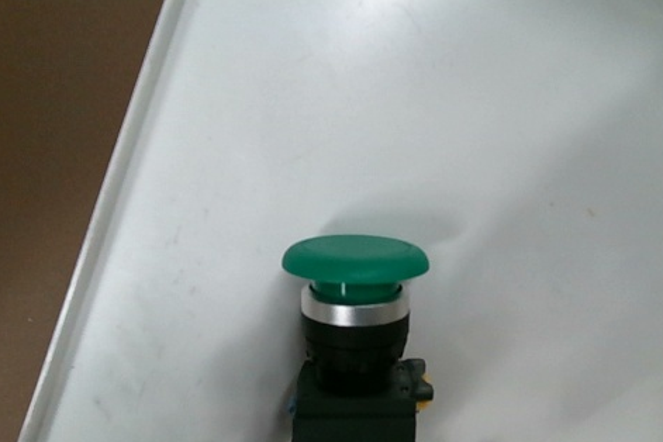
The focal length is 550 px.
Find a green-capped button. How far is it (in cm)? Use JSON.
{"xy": [352, 268], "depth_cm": 13.1}
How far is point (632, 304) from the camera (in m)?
0.174
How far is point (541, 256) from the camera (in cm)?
16.8
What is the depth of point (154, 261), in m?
0.159
